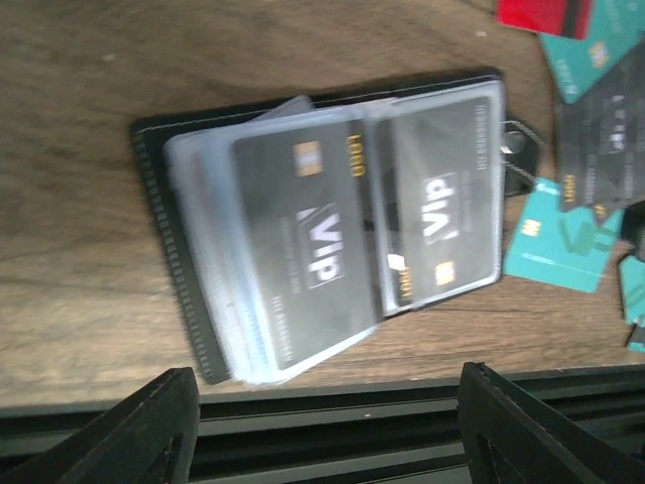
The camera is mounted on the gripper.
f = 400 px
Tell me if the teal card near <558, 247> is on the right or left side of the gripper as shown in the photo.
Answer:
right
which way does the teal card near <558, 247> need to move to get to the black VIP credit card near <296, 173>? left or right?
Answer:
left
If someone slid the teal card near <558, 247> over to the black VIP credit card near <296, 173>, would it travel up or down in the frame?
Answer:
up
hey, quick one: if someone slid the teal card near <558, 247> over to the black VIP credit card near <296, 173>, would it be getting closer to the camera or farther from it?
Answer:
closer
